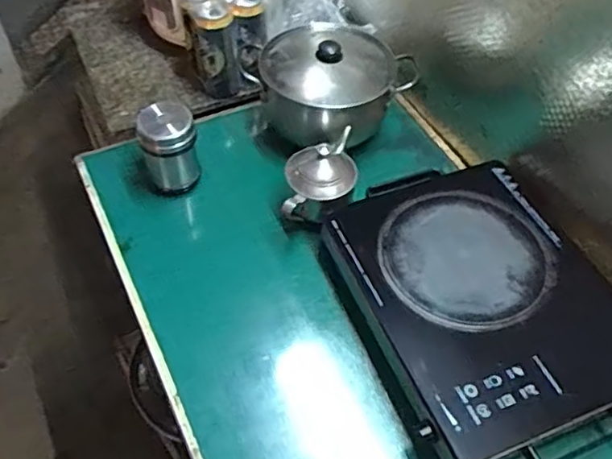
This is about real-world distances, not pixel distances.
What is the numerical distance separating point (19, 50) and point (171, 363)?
2.063 metres

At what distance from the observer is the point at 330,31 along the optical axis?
3.436ft

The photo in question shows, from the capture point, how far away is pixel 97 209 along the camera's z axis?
958mm

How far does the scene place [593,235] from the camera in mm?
897

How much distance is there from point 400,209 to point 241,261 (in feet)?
0.832

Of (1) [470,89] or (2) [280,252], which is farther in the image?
(1) [470,89]

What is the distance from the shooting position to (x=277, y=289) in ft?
2.903

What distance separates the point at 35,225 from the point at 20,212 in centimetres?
7.3

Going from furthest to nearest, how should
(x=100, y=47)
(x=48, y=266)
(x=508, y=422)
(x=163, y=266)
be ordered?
(x=48, y=266) → (x=100, y=47) → (x=163, y=266) → (x=508, y=422)

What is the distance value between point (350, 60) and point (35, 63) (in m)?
1.813

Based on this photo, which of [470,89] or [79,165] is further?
[470,89]

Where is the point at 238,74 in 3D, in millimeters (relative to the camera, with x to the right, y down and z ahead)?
(-127, -294, 1145)

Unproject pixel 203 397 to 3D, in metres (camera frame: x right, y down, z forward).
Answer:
(-0.134, 0.220, 0.792)

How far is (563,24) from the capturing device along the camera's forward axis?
2.659ft

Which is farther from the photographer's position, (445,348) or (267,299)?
(445,348)

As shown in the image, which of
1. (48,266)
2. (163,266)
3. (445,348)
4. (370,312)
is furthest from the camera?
(48,266)

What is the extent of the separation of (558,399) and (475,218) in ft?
0.933

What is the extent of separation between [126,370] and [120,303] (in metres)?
0.396

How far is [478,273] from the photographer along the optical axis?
0.823 metres

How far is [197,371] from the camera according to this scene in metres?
0.820

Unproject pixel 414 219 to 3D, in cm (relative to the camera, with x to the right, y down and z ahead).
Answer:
(15.8, -1.5, 88.2)

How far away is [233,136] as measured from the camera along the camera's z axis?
122.3 cm

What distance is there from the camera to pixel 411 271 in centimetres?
81.9
